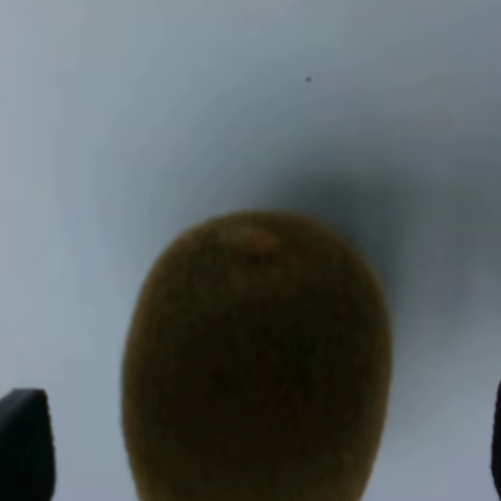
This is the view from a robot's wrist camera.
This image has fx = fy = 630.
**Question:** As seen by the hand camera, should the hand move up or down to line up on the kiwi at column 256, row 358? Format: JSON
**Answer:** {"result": "up"}

